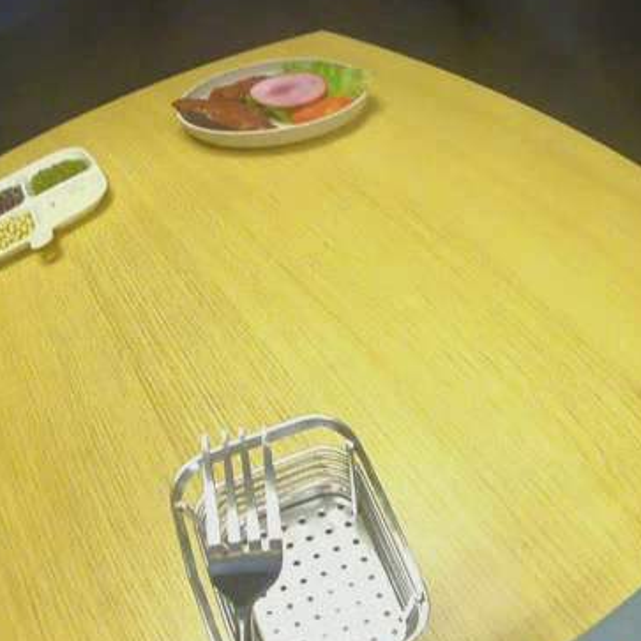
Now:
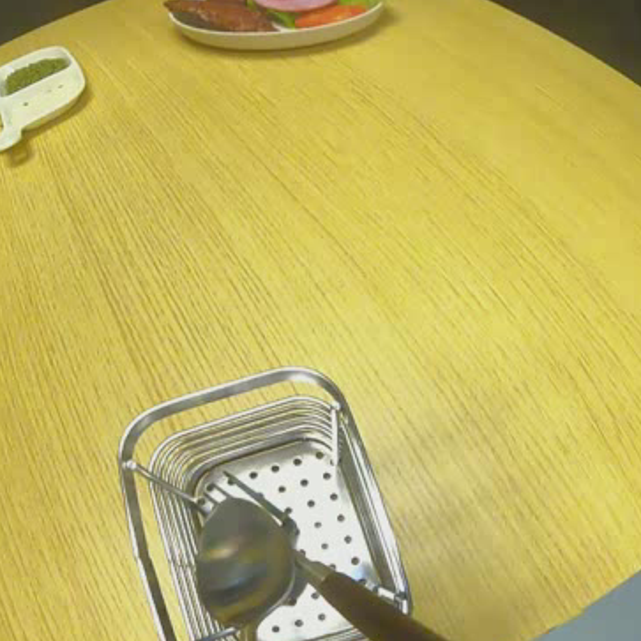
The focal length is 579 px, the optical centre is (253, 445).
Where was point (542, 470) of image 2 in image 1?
[542, 505]
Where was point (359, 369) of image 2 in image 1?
[370, 433]
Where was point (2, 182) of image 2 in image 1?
[37, 279]
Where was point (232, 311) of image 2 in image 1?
[254, 389]
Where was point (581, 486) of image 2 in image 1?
[579, 516]
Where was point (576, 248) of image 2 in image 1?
[555, 307]
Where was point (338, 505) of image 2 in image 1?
[360, 549]
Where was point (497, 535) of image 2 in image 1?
[506, 566]
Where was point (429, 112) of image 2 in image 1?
[415, 197]
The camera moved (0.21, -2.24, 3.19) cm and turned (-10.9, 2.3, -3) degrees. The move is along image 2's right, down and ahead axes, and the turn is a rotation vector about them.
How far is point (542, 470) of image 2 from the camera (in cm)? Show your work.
Match in image 1: (542, 505)
Lens distortion: too large to triangulate
Depth ≈ 23.9 cm
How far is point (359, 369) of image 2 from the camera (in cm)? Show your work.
Match in image 1: (370, 433)
Lens distortion: too large to triangulate
Depth ≈ 27.4 cm
